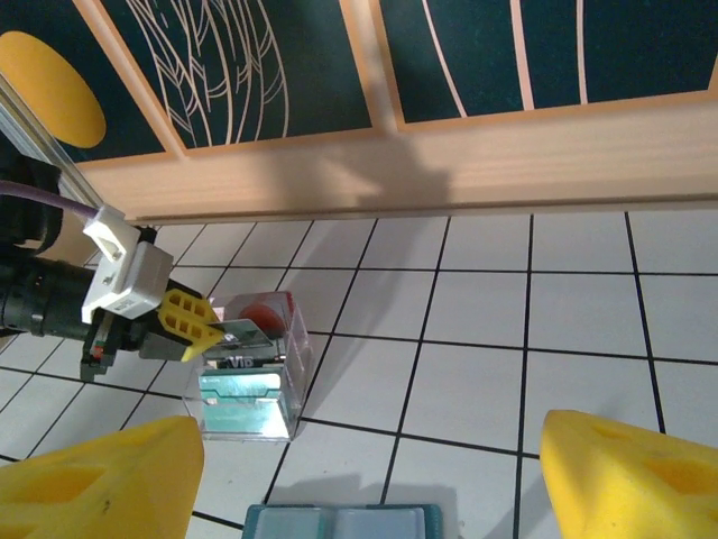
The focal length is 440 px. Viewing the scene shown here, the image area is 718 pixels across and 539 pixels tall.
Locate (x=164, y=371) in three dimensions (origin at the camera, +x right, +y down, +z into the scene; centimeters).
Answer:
(-22.6, 11.3, 51.4)

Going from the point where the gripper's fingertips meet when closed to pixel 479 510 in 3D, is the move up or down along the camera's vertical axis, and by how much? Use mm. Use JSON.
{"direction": "down", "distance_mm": 140}

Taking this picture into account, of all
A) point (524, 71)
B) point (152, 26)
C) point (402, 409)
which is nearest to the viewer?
point (402, 409)

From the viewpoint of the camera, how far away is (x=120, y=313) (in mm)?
303

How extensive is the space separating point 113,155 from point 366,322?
549 millimetres

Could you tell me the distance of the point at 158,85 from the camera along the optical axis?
2.003ft

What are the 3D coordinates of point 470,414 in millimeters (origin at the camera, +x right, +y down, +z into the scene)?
(96, 121, 379)

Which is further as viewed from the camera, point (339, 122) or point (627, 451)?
point (339, 122)

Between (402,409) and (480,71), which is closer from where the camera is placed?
(402,409)

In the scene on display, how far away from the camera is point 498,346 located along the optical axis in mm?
419

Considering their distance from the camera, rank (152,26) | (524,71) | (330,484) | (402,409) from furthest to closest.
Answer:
(152,26)
(524,71)
(402,409)
(330,484)

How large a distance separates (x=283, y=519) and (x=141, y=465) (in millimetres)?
324

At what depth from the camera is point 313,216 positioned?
2.168 ft

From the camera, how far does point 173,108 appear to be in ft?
2.074

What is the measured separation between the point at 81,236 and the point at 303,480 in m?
0.703

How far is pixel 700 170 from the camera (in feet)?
1.576

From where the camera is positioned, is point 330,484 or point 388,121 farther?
point 388,121

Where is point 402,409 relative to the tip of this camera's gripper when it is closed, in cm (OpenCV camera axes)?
(3.7, 8.8, 30.7)

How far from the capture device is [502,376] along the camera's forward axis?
396 millimetres

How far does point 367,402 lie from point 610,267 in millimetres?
280

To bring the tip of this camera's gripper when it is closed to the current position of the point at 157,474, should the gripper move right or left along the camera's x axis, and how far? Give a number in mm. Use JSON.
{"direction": "left", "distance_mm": 37}

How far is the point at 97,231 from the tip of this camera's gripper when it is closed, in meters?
0.267

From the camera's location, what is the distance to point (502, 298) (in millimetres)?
458

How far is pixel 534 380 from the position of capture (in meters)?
0.385

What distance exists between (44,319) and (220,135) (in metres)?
0.397

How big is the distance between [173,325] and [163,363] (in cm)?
19.5

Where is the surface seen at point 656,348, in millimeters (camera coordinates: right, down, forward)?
(255, 64, 375)
